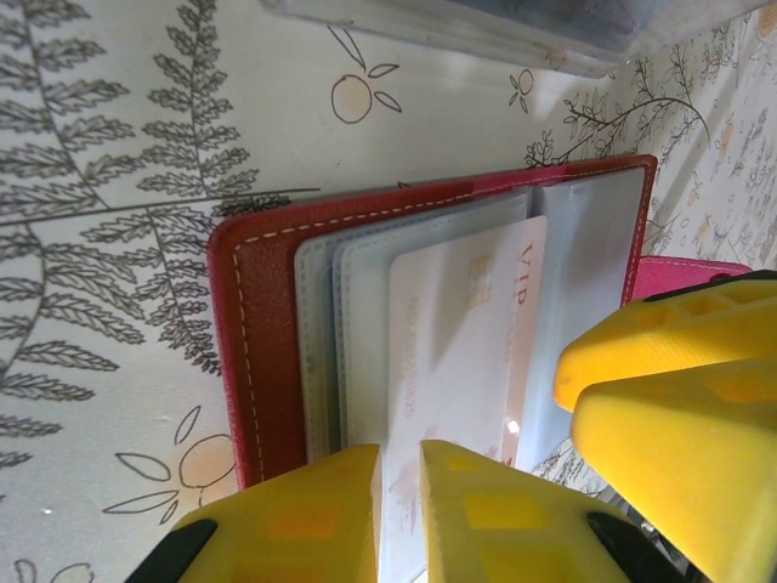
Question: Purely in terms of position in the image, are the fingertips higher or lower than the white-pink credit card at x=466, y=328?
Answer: The fingertips are lower in the image.

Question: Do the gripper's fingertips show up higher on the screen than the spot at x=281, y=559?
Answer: Yes.

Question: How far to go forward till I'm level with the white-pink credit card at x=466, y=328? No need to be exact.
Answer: 3 centimeters from the fingertips.

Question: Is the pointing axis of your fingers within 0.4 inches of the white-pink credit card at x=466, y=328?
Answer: No

